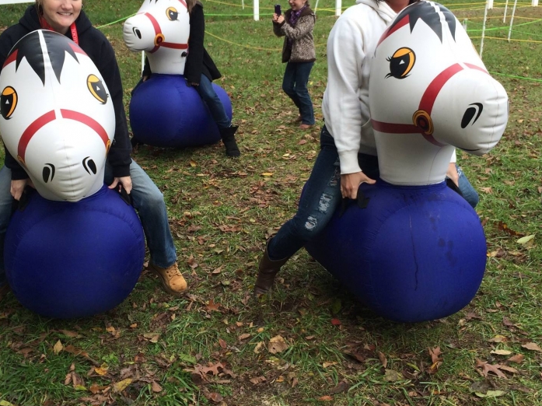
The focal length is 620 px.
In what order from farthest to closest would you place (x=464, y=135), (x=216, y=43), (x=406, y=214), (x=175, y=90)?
1. (x=216, y=43)
2. (x=175, y=90)
3. (x=406, y=214)
4. (x=464, y=135)

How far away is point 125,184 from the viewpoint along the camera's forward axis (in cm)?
399

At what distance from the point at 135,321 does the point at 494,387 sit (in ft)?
7.72

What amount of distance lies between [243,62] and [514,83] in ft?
16.5

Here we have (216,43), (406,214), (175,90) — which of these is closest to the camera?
(406,214)

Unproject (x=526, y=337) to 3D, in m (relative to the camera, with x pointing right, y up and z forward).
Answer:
(1.70, -0.90, 4.18)

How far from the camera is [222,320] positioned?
4348 mm

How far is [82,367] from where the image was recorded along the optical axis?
3.85 m

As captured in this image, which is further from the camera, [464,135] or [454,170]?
[454,170]

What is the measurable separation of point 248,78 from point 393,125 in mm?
8088

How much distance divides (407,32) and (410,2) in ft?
1.77

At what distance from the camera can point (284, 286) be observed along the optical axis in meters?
4.71

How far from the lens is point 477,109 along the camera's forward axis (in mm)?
2983

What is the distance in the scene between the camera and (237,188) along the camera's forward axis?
6532mm

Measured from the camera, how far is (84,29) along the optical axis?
12.6ft

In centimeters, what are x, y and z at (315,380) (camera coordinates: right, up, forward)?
(27, -107, 378)

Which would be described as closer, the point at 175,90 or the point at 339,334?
the point at 339,334

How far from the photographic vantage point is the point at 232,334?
4214 mm

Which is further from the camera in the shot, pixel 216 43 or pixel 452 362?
pixel 216 43

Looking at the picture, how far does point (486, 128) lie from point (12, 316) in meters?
3.30

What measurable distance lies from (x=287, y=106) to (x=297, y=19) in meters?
1.68

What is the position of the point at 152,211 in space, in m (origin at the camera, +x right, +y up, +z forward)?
(-0.81, -0.06, 4.21)

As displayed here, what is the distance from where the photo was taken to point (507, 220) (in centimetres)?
580
